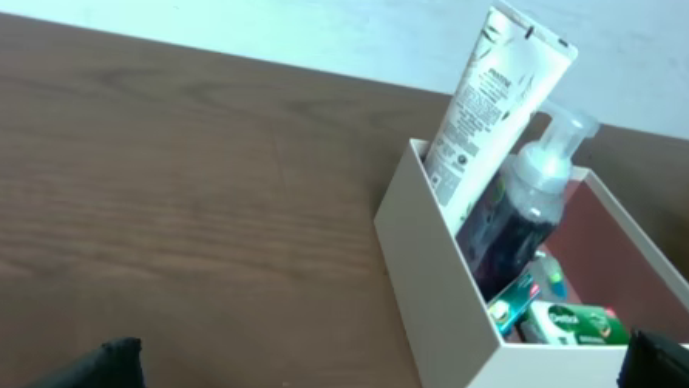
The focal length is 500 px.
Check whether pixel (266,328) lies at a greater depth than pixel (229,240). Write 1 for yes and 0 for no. 0
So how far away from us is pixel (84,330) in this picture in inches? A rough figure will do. 12 inches.
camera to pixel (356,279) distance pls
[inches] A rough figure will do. 15 inches.
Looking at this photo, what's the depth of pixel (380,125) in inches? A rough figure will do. 23 inches.
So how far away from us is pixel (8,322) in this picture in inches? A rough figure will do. 11 inches.
